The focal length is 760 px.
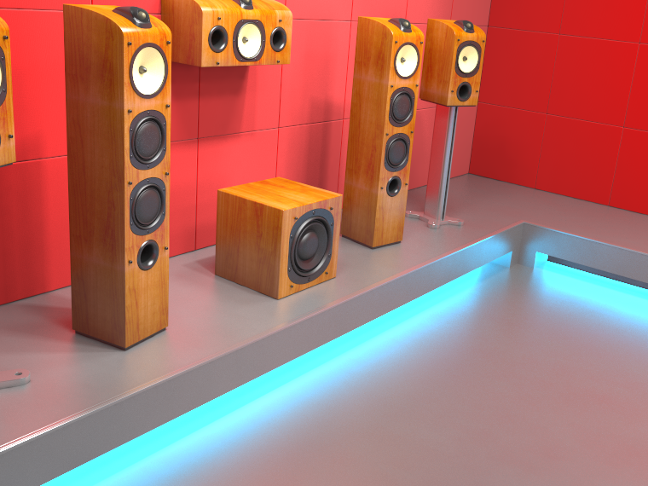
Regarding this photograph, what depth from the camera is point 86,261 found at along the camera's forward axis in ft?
7.95

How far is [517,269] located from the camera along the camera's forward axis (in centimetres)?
417

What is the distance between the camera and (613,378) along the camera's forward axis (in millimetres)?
3014

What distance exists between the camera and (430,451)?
2.45 m

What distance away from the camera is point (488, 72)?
4972 millimetres

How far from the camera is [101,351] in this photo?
243cm

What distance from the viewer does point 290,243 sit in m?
2.87

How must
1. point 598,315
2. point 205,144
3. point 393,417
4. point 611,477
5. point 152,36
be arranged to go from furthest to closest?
point 598,315 → point 205,144 → point 393,417 → point 611,477 → point 152,36

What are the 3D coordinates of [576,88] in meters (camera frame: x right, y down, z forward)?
(1.58, -0.97, 4.62)

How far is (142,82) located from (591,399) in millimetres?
1972

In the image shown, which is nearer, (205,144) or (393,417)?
(393,417)

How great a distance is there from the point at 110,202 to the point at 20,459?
2.50 ft

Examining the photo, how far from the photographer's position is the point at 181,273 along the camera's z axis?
310cm

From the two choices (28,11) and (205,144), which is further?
(205,144)

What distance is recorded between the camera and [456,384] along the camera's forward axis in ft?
9.45

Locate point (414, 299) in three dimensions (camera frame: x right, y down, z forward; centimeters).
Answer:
(44, 27, 365)

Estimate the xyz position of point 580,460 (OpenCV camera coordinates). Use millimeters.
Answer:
(839, 713, 2453)

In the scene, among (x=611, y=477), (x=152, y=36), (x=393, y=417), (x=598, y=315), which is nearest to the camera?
(x=152, y=36)

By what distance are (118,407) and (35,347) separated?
44 centimetres

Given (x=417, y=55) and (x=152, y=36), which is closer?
(x=152, y=36)

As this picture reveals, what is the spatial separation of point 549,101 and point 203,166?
8.28 ft

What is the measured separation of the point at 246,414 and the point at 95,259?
72cm

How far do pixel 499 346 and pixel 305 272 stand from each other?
2.99ft
